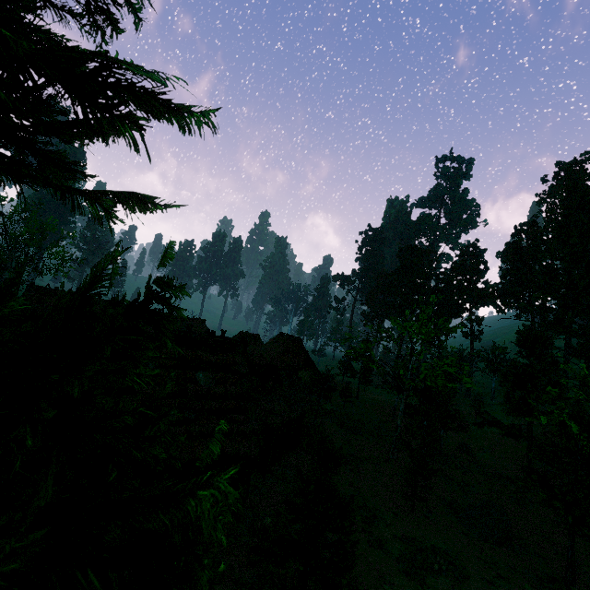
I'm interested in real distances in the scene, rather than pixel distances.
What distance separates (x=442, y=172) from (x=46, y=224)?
84601 millimetres

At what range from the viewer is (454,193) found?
75.8 metres

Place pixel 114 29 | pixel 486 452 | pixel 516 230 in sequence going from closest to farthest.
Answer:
1. pixel 114 29
2. pixel 486 452
3. pixel 516 230

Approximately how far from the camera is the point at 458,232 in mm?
74750

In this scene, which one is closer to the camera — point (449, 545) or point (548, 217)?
point (449, 545)

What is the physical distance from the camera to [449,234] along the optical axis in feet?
249

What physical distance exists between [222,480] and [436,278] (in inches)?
2611

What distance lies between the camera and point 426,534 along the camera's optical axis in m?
16.5

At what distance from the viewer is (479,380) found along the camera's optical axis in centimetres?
6725

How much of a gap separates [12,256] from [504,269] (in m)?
70.3

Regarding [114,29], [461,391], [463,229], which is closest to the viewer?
[114,29]

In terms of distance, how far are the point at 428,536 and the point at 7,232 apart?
152 feet

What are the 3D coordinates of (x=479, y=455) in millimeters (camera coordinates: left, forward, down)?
(-20167, 32188, 17552)

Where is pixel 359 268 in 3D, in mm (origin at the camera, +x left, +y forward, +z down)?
(-17033, 77312, -6886)

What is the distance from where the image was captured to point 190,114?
4.66 feet

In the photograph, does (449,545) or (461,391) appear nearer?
(449,545)

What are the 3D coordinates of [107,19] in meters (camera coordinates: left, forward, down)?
(0.75, 1.18, -1.10)

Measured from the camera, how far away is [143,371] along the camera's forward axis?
5.60ft

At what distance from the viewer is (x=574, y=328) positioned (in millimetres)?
37062

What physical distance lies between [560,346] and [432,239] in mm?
38204

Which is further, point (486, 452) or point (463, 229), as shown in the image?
point (463, 229)

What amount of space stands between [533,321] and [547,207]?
74.4ft

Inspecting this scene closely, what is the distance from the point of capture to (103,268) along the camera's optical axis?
1.42 metres
